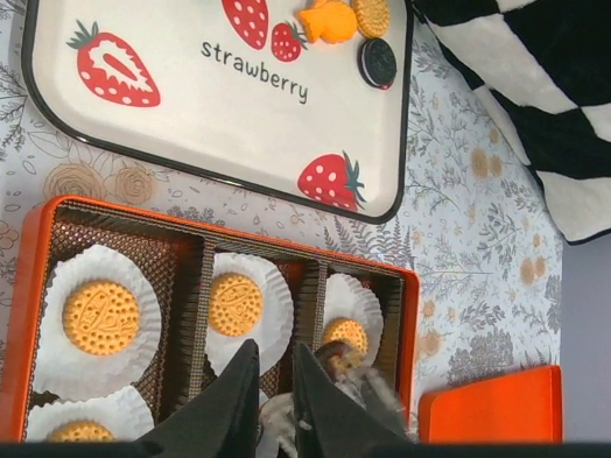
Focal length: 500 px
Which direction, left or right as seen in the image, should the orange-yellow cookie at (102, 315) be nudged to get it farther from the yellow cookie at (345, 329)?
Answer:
Left
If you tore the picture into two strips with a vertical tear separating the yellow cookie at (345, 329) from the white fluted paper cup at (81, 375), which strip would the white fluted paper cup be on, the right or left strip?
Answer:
Left
